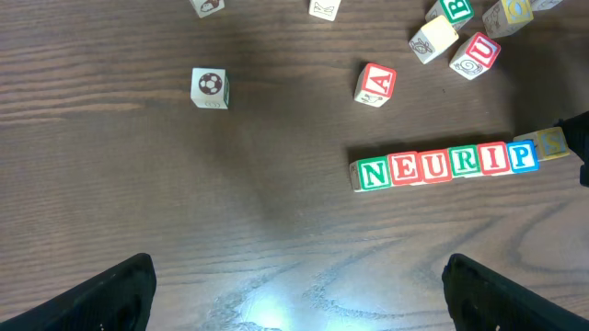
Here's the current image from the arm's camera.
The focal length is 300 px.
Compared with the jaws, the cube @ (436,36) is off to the right.
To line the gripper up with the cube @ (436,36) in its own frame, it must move 2.3 inches up.
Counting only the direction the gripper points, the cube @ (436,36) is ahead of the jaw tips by 9.9 inches.
